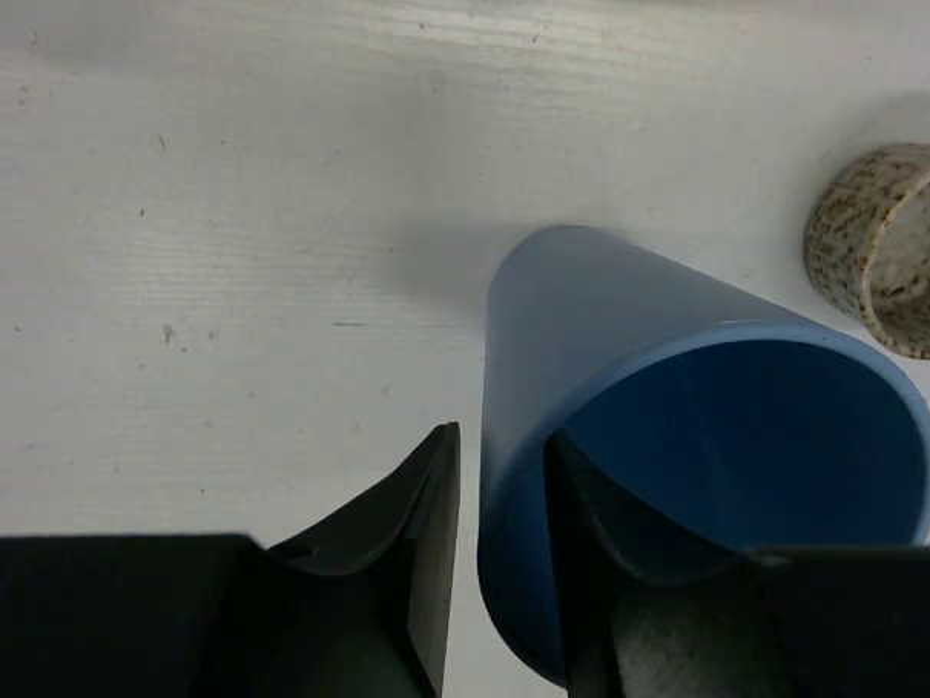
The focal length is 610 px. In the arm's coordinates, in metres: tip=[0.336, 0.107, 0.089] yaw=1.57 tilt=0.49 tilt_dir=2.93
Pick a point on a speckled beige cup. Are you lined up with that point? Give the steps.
Speckled beige cup: pixel (906, 253)
Where the gripper would land: (497, 411)
Error right in the picture: about 0.164 m
Error up in the picture: about 0.017 m
Picture right, in the arm's axes = (cos(yaw), sin(yaw)) = (cos(1.57), sin(1.57)) = (0.001, 1.000)
Picture up, in the arm's axes = (-sin(yaw), cos(yaw)) = (-1.000, 0.001)
Move = error right * picture right + error up * picture up = 0.164 * (0.001, 1.000) + 0.017 * (-1.000, 0.001) = (-0.017, 0.164) m
Goal = tip + move = (0.336, 0.107) + (-0.017, 0.164) = (0.319, 0.271) m
Length of the move = sqrt((-0.017)^2 + 0.164^2) = 0.165 m
Lined up (within 0.02 m)? 0.165 >= 0.02, so no
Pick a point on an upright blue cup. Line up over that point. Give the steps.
Upright blue cup: pixel (677, 405)
Where the gripper would land: (497, 411)
Error right in the picture: about 0.062 m
Error up in the picture: about -0.021 m
Picture right, in the arm's axes = (cos(yaw), sin(yaw)) = (cos(1.57), sin(1.57)) = (0.001, 1.000)
Picture up, in the arm's axes = (-sin(yaw), cos(yaw)) = (-1.000, 0.001)
Move = error right * picture right + error up * picture up = 0.062 * (0.001, 1.000) + (-0.021) * (-1.000, 0.001) = (0.021, 0.062) m
Goal = tip + move = (0.336, 0.107) + (0.021, 0.062) = (0.357, 0.169) m
Length of the move = sqrt(0.021^2 + 0.062^2) = 0.065 m
Already lined up (within 0.02 m)? 0.065 >= 0.02, so no
